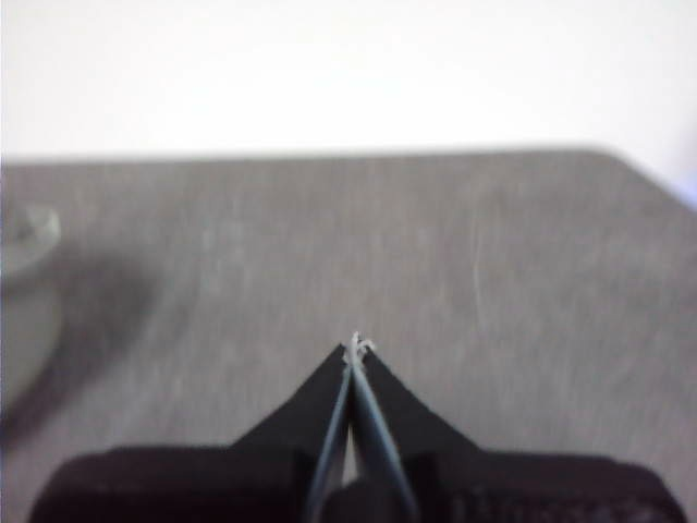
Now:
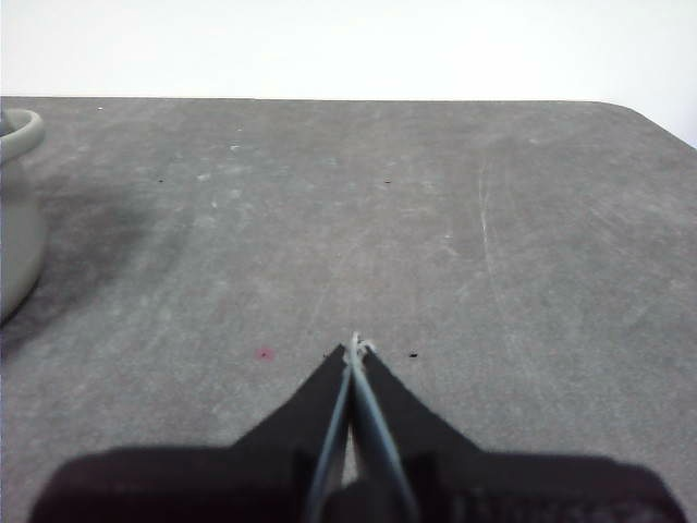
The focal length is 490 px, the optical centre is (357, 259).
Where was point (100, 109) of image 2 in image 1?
[107, 171]
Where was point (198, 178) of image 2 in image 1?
[203, 239]
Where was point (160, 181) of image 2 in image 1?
[167, 244]
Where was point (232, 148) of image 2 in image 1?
[234, 208]
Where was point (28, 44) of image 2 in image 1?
[37, 111]
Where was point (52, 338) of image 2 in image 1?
[70, 410]
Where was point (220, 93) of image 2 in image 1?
[221, 151]
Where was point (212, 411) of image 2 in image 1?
hidden
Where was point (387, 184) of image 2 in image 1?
[382, 240]
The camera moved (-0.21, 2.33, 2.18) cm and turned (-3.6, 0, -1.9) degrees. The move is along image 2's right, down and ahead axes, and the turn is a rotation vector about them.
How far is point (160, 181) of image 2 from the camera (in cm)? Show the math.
In image 1: (167, 244)
Lens distortion: small
Corrected for the turn = (167, 244) rotated by (3.6, 0, 1.9) degrees = (167, 207)
Parallax in y = 207 − 181 = 26 px
Pixels from centre = 207 − 259 = -52 px
Depth = (focal length × move down − pixels from centre × move ahead) / parallax = (490 × 2.33 − (-52) × 2.18) / 26 = (1141.7 − (-113.36)) / 26 = 1255.06 / 26 = 48.3 cm
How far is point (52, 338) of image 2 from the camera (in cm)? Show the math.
In image 1: (70, 410)
Lens distortion: small
Corrected for the turn = (70, 410) rotated by (3.6, 0, 1.9) degrees = (70, 368)
Parallax in y = 368 − 338 = 30 px
Pixels from centre = 368 − 259 = 109 px
Depth = (focal length × move down − pixels from centre × move ahead) / parallax = (490 × 2.33 − 109 × 2.18) / 30 = (1141.7 − 237.62) / 30 = 904.08 / 30 = 30.1 cm
